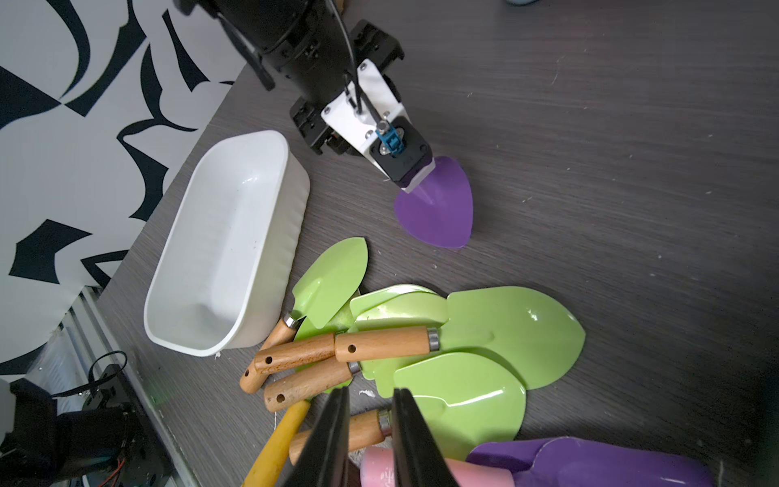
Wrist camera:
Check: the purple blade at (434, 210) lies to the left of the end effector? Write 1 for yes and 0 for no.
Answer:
0
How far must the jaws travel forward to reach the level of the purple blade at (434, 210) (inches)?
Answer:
5.7in
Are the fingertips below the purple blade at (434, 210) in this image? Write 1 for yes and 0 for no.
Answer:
1
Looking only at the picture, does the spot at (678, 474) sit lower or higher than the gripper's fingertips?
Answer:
lower
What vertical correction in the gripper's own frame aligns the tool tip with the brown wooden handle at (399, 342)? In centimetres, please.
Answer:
7.8cm down
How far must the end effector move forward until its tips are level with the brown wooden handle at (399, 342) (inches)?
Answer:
4.1in
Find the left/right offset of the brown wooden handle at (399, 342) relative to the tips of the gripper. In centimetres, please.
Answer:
1.8cm right
